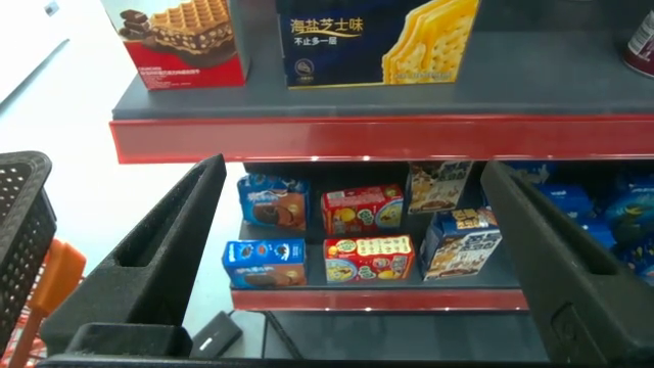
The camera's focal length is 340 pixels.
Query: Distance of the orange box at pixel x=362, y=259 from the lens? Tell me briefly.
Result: Close to 0.57 m.
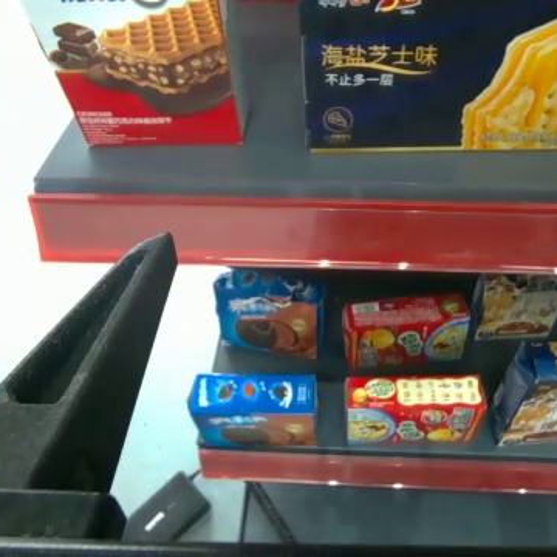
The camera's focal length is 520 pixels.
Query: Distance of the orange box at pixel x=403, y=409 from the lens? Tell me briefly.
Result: Close to 0.55 m.
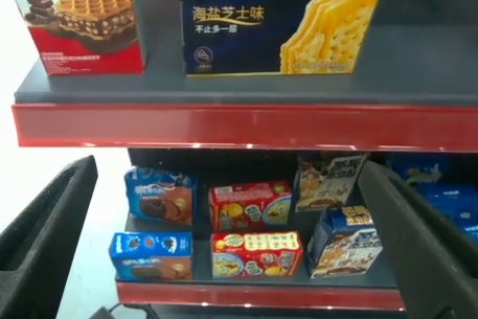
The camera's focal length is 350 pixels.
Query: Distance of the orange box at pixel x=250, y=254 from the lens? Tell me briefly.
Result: Close to 0.58 m.
